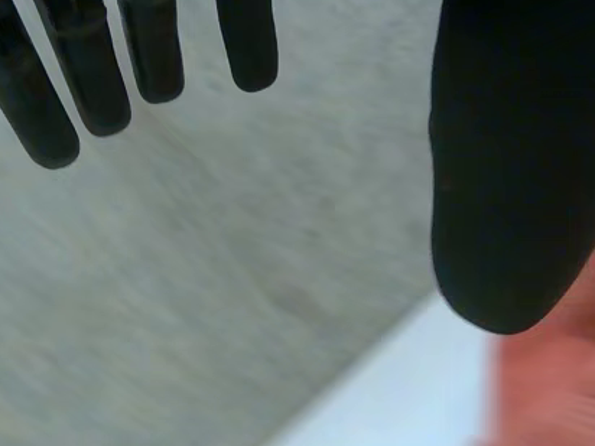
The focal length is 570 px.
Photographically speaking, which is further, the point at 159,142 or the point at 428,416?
the point at 159,142

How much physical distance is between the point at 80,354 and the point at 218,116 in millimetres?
299

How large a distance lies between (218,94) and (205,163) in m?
0.084

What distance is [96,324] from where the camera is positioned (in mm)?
559

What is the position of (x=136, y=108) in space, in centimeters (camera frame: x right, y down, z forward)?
(-17.7, -12.6, 61.1)

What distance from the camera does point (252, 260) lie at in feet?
2.064

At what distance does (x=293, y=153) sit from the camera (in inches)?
26.32

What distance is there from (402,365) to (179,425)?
23.5cm

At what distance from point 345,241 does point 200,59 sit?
270 mm

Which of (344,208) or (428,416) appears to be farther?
(344,208)

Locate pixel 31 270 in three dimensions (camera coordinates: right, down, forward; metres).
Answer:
(-0.267, 0.048, 0.545)

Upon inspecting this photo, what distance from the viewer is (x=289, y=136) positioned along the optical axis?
2.199 feet

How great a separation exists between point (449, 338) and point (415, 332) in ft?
0.235

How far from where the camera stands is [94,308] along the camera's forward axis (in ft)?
1.840

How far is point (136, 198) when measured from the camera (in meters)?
0.594

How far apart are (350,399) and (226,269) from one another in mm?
188

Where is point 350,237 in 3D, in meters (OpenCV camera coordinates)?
(0.061, 0.017, 0.677)

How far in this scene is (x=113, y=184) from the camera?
23.15 inches

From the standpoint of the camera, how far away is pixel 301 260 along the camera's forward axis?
650 mm

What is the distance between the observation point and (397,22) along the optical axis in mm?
751

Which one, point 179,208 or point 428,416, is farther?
point 179,208
